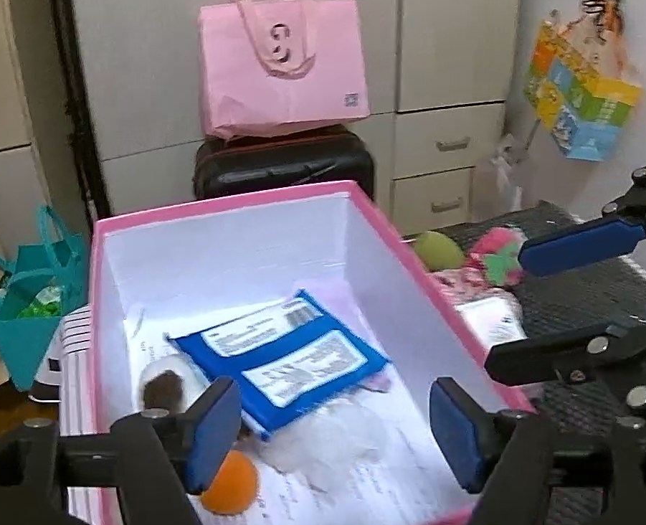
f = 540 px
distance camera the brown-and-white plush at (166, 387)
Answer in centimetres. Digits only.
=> 26.4
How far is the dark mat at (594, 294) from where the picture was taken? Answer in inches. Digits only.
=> 18.9
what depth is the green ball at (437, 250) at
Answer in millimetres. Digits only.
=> 491
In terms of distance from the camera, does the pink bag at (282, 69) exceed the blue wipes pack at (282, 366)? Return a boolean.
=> True
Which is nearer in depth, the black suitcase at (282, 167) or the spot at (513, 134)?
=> black suitcase at (282, 167)
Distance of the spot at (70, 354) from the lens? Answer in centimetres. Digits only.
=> 42.5
